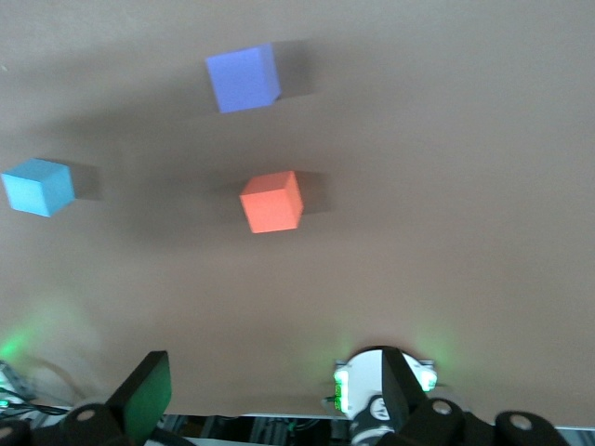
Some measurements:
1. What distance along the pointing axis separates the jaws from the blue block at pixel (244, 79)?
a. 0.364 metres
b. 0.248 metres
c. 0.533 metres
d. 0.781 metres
b
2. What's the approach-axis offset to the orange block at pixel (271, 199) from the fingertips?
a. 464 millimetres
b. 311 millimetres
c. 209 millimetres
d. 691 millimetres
b
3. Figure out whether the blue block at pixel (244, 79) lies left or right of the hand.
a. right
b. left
b
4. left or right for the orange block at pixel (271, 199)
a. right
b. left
b
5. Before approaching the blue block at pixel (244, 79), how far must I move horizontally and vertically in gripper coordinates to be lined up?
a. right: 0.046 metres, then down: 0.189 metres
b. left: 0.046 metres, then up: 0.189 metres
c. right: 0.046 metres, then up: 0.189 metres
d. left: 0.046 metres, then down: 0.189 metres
b
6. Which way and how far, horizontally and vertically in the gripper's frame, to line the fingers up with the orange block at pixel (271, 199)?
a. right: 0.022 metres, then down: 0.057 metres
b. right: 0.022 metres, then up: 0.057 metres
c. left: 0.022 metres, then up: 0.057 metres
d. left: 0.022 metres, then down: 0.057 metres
c
